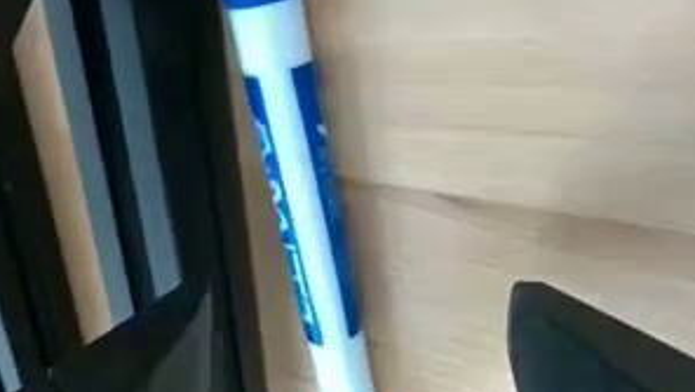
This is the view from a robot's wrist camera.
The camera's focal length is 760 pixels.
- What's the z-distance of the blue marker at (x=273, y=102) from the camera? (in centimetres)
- Estimated at 11.4 cm.
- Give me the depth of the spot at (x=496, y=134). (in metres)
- Somewhere near 0.110 m.
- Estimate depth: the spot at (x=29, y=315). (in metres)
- I'd say 0.167 m.
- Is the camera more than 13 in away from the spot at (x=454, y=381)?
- nope
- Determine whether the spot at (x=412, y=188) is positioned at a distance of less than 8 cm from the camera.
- nope
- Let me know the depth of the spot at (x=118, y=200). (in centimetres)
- I'd say 12.8 cm.
